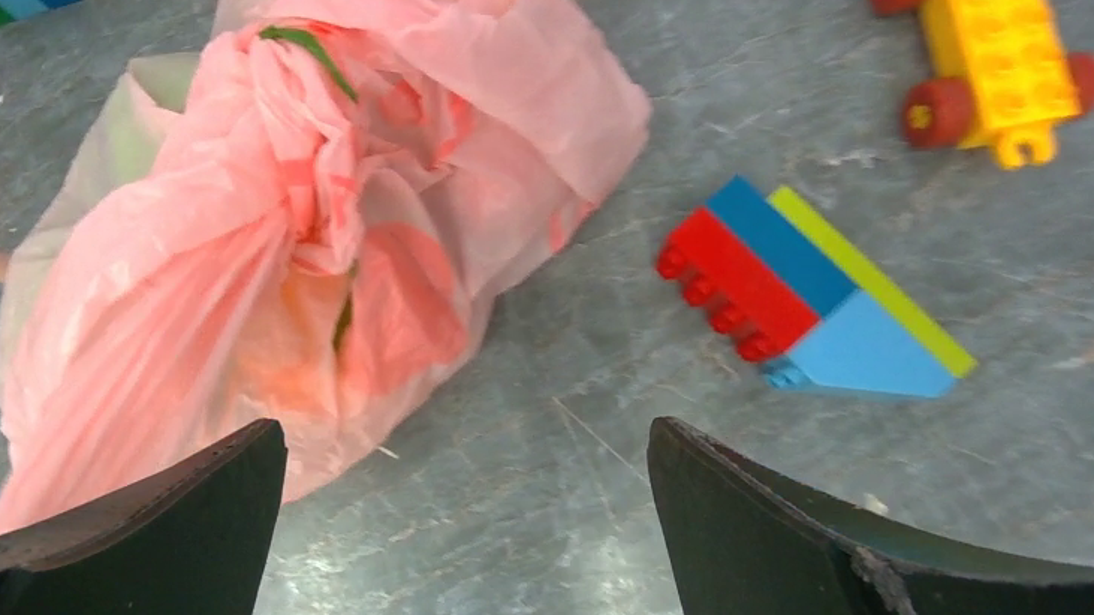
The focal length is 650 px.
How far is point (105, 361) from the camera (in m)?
0.17
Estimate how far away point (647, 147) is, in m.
0.29
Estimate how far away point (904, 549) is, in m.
0.07
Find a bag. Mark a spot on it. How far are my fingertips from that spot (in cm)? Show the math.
Where the fingertips would meet: pixel (466, 431), depth: about 14.9 cm
Bag: pixel (335, 175), depth: about 18.3 cm
Ahead = object depth - fingertip depth = 18.3 - 14.9 = 3.4 cm
Right of the fingertips: about -3.7 cm
Down from the fingertips: about -6.9 cm
Total distance = sqrt(ahead^2 + right^2 + down^2) = sqrt(3.4^2 + (-3.7)^2 + (-6.9)^2) = 8.5 cm
